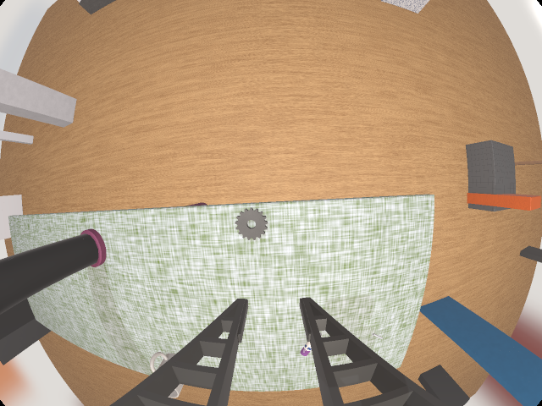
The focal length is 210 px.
### I want to know how far the gear @ (247, 229) is from the spot at (175, 57). Report lengths in centimeters.
about 150.1 centimetres

### Which is further off, the spot at (400, 133) or the gear @ (247, 229)?
the spot at (400, 133)

### I'd like the distance from the camera to the battery @ (306, 348). Report lengths in centimeters.
about 36.0 centimetres

### Can you measure the spot at (400, 133) to the battery @ (306, 348) in centimeters?
about 139.2 centimetres

### How far is the spot at (435, 227) from where the picture was taken in centimeters?
about 122.8 centimetres

### Tell me the distance from the camera to the spot at (98, 170). Report lengths in centimeters.
about 120.4 centimetres

